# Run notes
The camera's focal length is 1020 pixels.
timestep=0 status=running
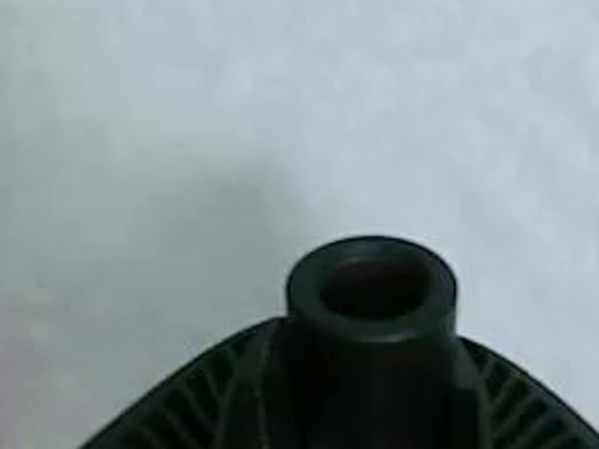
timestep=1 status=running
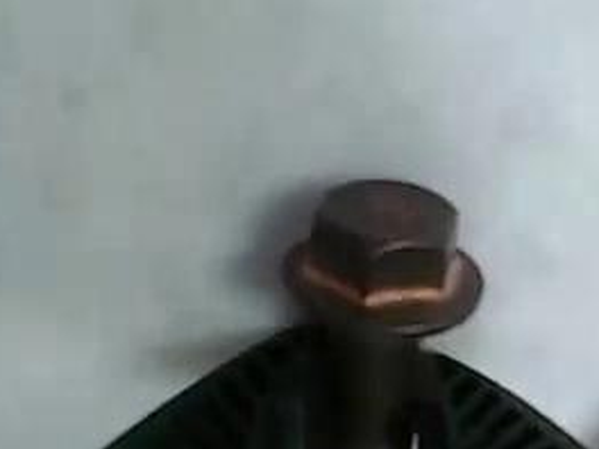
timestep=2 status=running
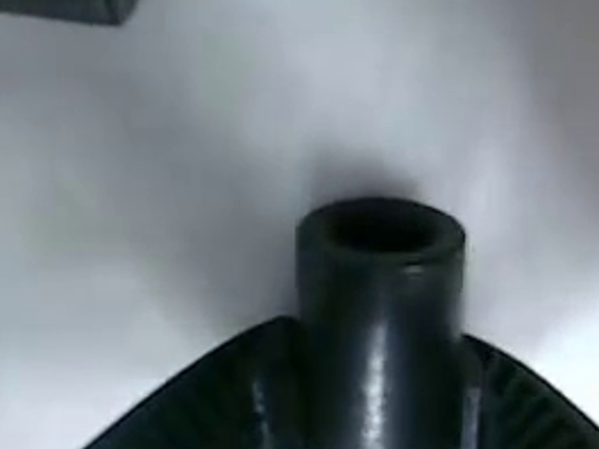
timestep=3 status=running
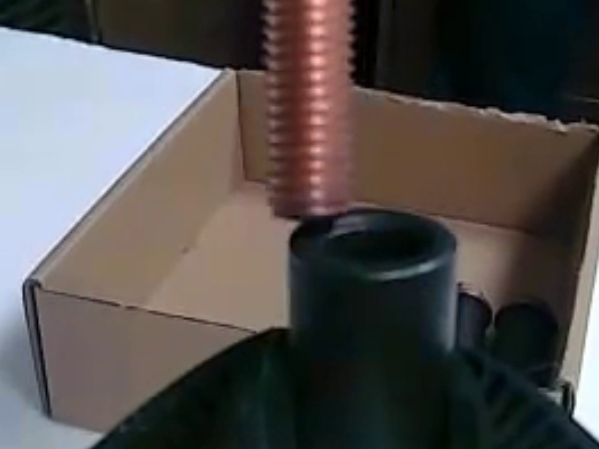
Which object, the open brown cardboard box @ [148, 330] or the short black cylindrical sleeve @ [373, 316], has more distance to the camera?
the open brown cardboard box
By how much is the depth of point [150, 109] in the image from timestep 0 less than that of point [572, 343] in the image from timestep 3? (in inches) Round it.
4 in
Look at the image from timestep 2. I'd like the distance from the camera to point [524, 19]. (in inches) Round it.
4 in
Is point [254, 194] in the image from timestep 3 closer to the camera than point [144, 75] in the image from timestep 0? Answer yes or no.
no
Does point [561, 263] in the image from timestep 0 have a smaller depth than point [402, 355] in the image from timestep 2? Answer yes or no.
no
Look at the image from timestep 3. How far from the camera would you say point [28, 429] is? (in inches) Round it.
12 in
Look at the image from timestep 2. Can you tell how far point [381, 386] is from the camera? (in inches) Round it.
4 in
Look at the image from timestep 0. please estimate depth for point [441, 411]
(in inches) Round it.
5 in
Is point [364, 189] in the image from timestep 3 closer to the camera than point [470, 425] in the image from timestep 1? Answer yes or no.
no
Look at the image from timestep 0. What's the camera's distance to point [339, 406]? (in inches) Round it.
5 in
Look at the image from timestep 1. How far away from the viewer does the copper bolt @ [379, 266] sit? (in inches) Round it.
4 in
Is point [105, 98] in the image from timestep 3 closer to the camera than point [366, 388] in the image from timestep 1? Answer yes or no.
no
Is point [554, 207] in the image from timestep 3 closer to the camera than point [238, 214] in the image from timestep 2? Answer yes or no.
no
